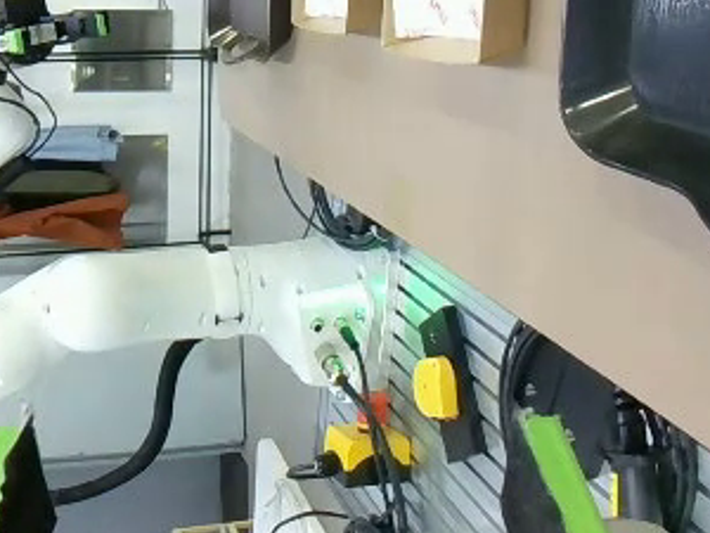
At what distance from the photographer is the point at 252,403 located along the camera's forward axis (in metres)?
4.50

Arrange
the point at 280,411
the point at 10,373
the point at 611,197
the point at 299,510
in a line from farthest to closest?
the point at 280,411 → the point at 299,510 → the point at 10,373 → the point at 611,197

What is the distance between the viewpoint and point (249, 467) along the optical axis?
474.0 cm

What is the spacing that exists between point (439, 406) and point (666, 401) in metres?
0.47

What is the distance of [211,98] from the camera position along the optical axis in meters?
4.33

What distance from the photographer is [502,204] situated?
48.5 cm

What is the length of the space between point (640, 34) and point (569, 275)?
12.9 centimetres

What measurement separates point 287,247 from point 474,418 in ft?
1.11

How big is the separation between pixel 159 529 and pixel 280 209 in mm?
2266

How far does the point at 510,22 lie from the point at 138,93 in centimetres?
400.4

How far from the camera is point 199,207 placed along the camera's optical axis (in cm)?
443.5

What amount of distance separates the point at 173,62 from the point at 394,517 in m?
3.65

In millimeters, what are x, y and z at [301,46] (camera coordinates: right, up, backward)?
(-48, 206, -787)

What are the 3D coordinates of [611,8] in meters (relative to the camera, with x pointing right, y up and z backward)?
(0.116, 0.112, -0.358)

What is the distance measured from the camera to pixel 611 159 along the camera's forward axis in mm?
339

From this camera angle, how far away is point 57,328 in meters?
0.91

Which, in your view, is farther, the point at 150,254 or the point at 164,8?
the point at 164,8

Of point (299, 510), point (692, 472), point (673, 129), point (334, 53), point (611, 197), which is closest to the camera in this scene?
point (673, 129)

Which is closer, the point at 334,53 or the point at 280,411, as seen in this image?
the point at 334,53

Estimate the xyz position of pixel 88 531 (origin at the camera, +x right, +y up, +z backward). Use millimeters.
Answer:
(-1513, -1566, -4676)

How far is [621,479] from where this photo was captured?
1.806ft

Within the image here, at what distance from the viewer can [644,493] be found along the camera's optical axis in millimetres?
533

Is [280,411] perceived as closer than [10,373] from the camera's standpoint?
No
